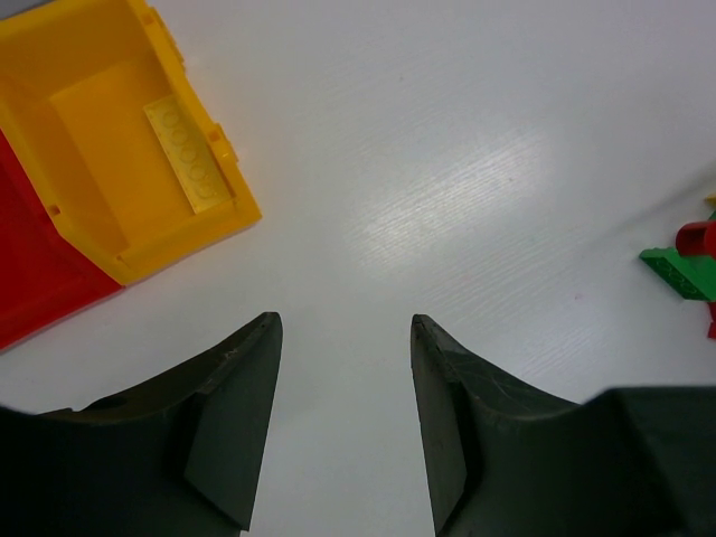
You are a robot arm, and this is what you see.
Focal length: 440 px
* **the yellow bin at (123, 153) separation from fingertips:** 29.4 cm
